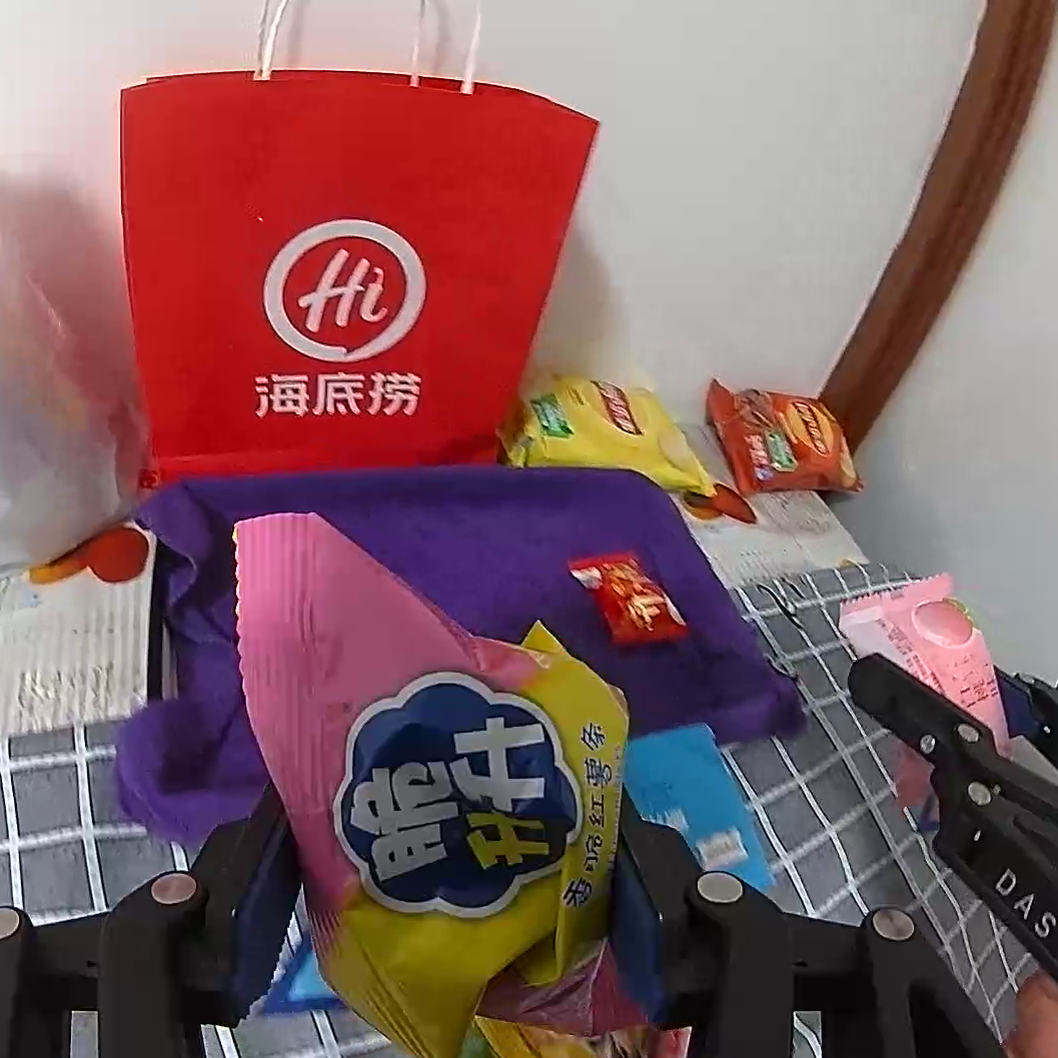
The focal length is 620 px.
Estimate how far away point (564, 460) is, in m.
0.427
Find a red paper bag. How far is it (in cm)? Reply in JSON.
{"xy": [346, 245], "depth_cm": 26.4}
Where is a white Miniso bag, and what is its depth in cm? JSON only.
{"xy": [24, 443], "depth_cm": 26.3}
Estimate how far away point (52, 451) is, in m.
0.285
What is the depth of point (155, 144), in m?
0.191
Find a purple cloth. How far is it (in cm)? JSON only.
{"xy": [480, 539], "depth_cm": 39.8}
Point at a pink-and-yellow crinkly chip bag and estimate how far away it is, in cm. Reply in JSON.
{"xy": [446, 769], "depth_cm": 8.3}
